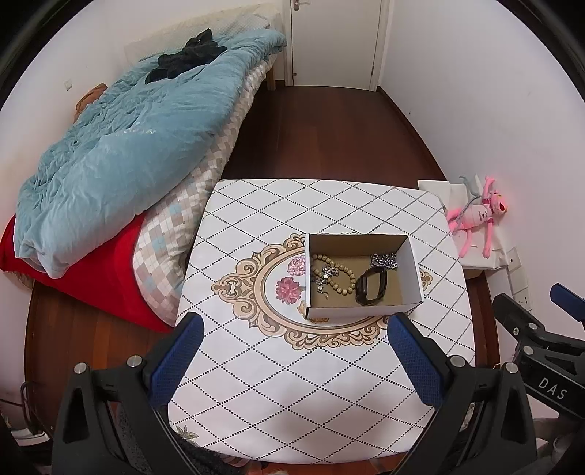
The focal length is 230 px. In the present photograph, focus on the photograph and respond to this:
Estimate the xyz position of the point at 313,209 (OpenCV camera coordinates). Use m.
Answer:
(0.041, -0.082, 0.466)

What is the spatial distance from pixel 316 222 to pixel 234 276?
0.191 metres

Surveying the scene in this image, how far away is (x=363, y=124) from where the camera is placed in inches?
56.66

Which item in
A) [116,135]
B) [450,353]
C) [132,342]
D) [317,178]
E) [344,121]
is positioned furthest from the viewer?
[344,121]

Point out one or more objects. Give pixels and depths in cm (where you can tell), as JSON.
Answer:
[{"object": "bed", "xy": [205, 171], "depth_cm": 53.8}, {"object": "blue quilt", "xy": [128, 128]}]

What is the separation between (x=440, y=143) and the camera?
103.5 cm

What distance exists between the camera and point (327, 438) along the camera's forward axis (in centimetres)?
25.5

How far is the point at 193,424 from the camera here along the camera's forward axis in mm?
260

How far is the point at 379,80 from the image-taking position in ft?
5.508

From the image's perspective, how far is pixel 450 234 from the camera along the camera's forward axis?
1.417 ft

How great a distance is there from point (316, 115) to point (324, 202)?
1.365 metres

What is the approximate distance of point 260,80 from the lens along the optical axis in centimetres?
102.5

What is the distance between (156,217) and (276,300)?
1.035 feet

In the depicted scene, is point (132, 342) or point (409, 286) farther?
point (132, 342)

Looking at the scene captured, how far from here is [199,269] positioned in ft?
1.320

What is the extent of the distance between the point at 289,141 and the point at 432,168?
93.6cm

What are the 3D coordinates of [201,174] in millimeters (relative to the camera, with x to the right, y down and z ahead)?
(-241, -192, 527)

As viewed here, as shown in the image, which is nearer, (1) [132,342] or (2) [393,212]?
(2) [393,212]
